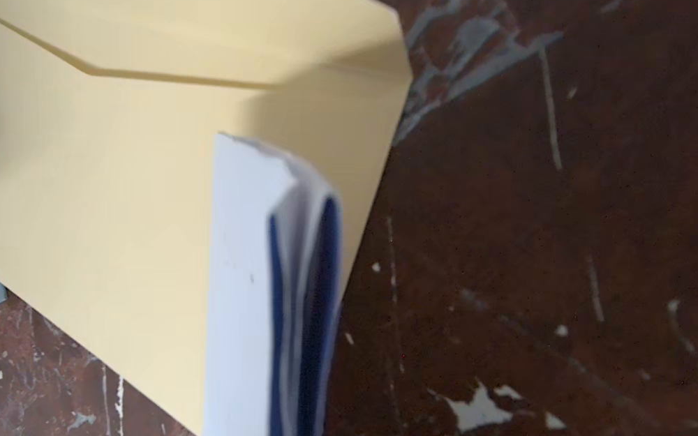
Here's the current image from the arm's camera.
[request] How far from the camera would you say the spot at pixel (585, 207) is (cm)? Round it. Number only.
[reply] 10
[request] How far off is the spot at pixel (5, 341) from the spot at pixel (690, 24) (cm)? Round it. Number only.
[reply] 25
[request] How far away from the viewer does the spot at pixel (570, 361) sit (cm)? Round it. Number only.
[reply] 10
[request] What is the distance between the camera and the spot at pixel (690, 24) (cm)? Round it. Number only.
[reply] 9
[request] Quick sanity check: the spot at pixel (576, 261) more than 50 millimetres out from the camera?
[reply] Yes
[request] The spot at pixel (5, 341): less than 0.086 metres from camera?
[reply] No
